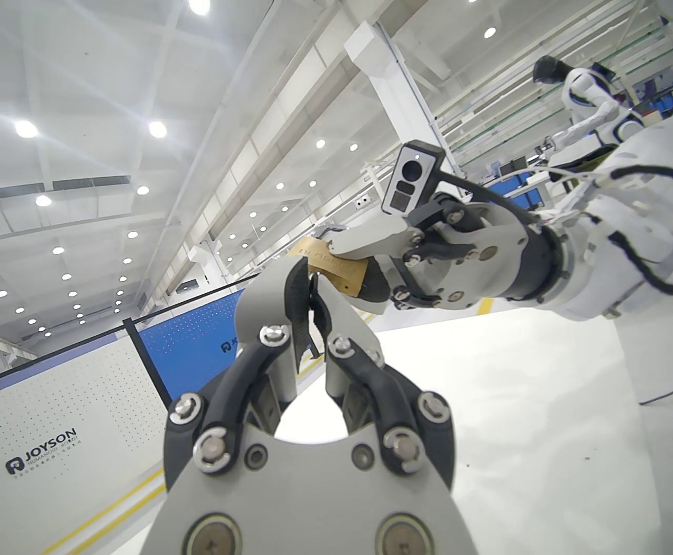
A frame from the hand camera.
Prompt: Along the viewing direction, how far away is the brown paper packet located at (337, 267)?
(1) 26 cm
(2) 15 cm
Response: 2

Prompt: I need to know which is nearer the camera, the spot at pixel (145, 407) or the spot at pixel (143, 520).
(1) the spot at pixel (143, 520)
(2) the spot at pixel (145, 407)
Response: 1

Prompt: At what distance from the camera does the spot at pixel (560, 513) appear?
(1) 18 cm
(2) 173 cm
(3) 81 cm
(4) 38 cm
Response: 1

